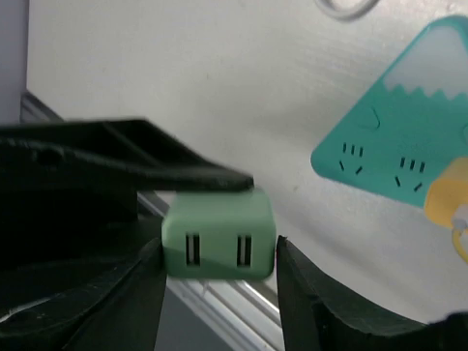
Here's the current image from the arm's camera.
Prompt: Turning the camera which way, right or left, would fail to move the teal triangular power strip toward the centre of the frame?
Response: Left.

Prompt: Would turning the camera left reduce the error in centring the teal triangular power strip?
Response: No.

